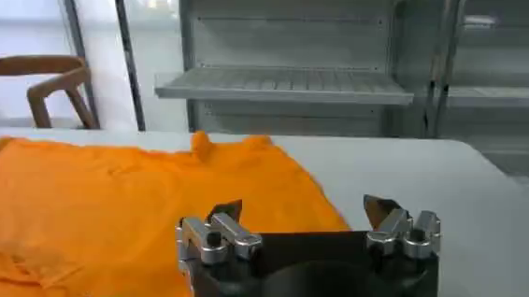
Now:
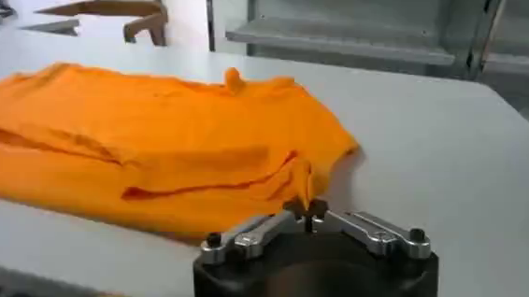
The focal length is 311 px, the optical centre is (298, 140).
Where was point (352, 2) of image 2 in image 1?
[297, 43]
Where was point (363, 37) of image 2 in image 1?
[312, 81]
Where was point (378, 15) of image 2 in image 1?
[326, 55]
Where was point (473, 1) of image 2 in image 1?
[423, 36]
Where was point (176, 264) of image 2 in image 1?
out of view
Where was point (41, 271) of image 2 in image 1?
out of view
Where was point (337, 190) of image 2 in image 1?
out of view
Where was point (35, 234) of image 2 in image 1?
out of view
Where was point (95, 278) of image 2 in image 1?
out of view
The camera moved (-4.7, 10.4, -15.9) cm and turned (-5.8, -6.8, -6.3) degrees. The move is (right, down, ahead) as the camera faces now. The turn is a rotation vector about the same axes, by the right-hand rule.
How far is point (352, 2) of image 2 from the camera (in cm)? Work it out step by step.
In image 1: (297, 43)
Lens distortion: small
With the camera's turn undone = (297, 43) rotated by (5.8, 6.8, 6.3) degrees = (348, 9)
Disparity in y = 9 − 2 = 7 px, too small to triangulate
Depth by eye ≈ 145.0 cm
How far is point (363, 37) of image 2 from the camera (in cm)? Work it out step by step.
In image 1: (312, 81)
Lens distortion: small
With the camera's turn undone = (312, 81) rotated by (5.8, 6.8, 6.3) degrees = (359, 51)
Disparity in y = 51 − 37 = 14 px
Pixels from centre = 51 − 140 = -89 px
Depth = (focal length × move down − pixels from centre × move ahead) ÷ disparity = (311 × 10.4 − (-89) × (-15.9)) ÷ 14 = (3234.4 − 1415.1) ÷ 14 = 1819.3 ÷ 14 = 129.9 cm
